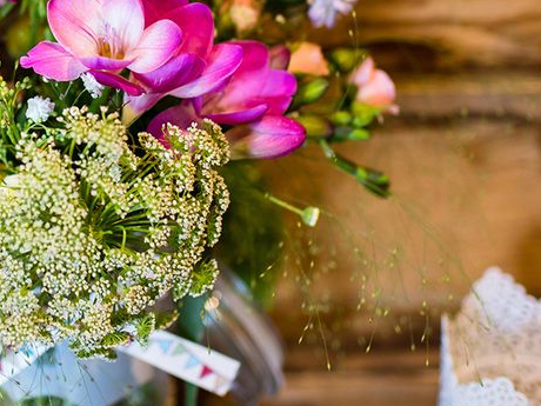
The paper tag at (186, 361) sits 0.536 m from the camera.
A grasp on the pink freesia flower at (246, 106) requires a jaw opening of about 0.050 m.
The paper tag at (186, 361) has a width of 0.016 m.
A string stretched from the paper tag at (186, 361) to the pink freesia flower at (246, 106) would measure 0.111 m.
